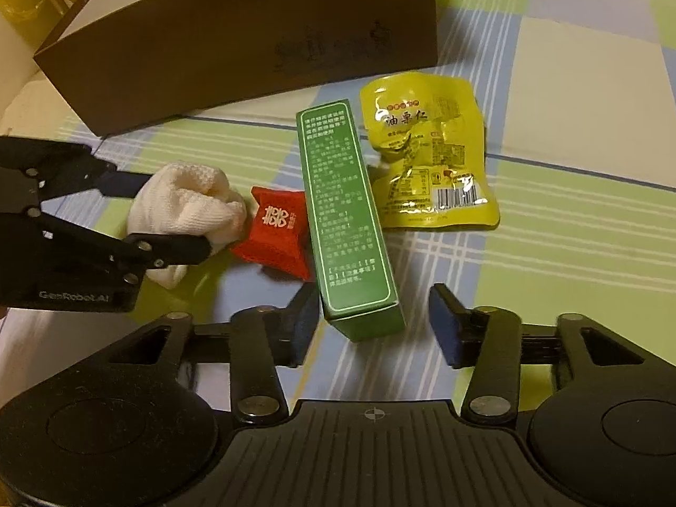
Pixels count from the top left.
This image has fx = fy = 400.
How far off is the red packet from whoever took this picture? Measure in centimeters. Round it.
21

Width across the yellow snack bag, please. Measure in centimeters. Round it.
7

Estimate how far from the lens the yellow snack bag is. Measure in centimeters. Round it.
25

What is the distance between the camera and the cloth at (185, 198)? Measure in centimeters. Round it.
20

